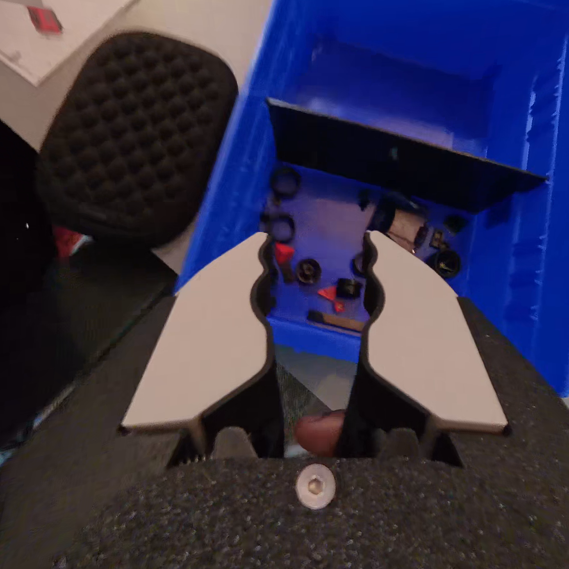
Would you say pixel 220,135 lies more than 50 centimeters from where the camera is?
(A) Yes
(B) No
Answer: (B) No
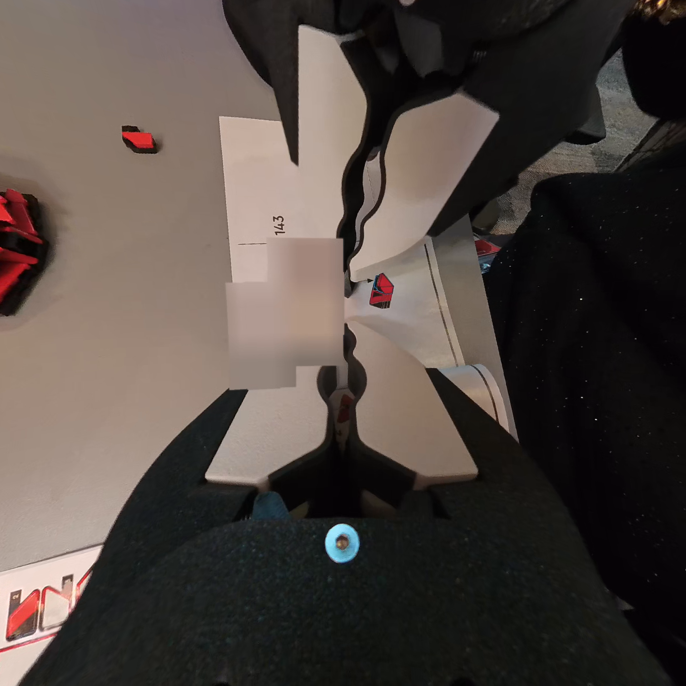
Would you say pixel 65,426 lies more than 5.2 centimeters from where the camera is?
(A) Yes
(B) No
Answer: (A) Yes
